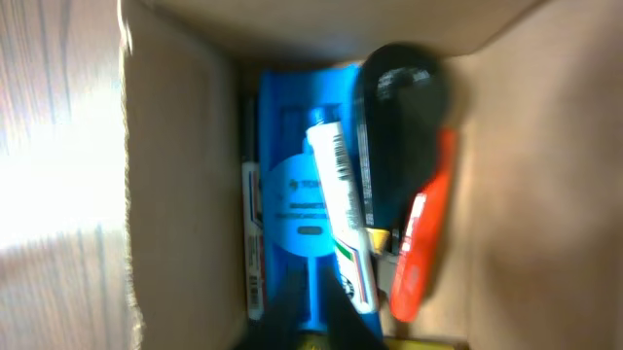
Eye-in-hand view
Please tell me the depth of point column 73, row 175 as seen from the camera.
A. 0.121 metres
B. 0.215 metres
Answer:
B
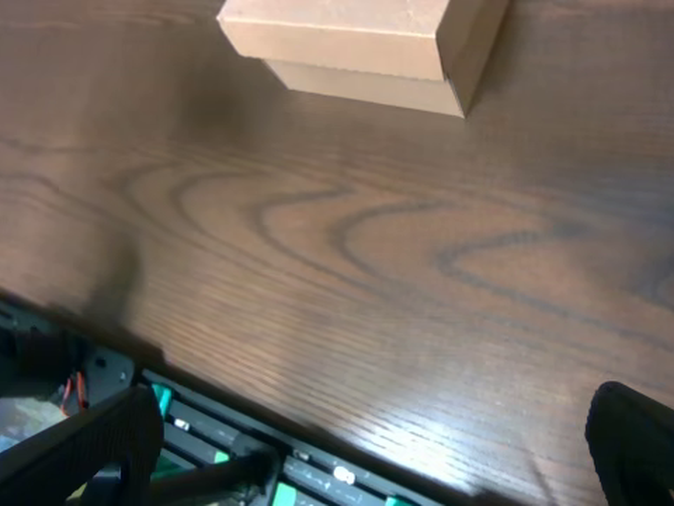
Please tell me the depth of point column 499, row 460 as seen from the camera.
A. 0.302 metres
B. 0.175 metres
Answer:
A
